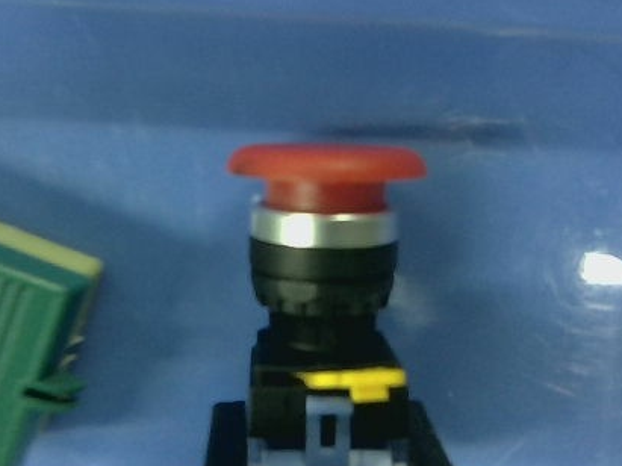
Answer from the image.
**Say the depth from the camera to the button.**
124 mm

